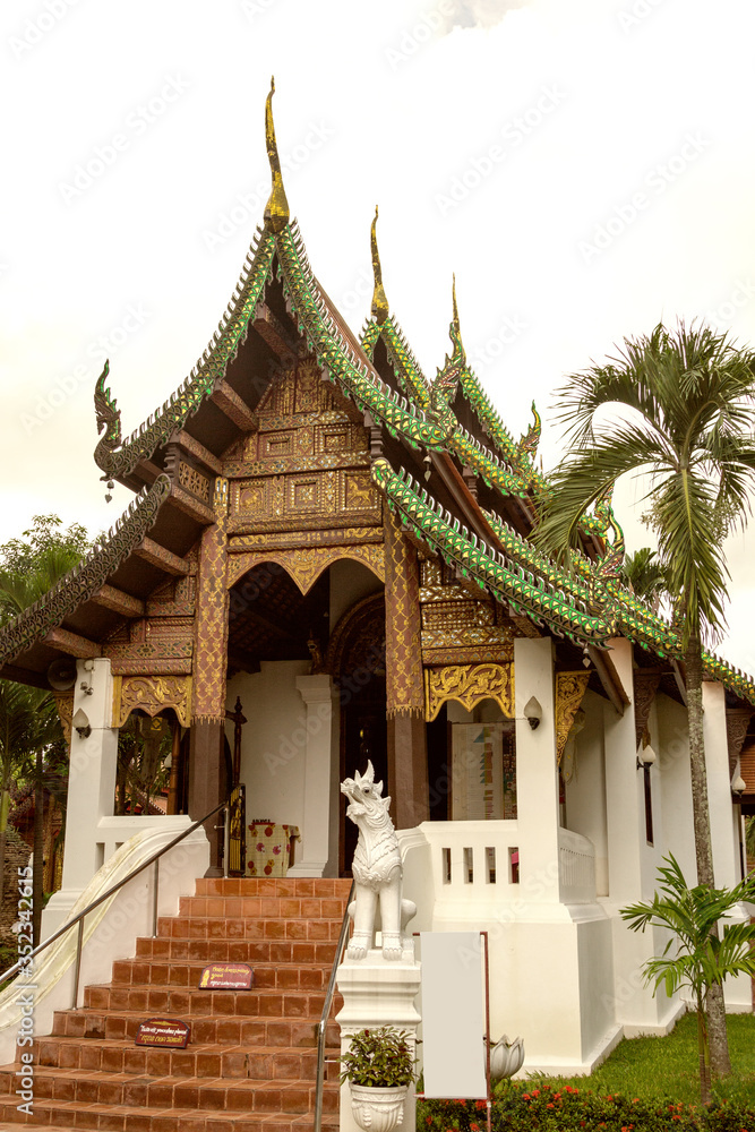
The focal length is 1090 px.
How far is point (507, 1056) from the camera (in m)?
6.80
